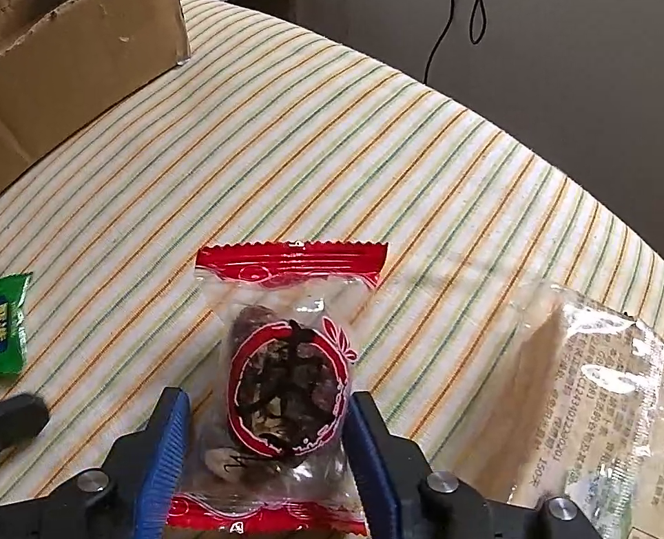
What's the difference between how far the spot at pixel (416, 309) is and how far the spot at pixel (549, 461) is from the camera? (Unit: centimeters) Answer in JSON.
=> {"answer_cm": 4.8}
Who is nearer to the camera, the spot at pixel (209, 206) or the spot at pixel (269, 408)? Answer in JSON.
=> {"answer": "spot at pixel (269, 408)"}
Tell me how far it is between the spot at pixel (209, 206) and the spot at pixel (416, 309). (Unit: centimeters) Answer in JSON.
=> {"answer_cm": 8.2}
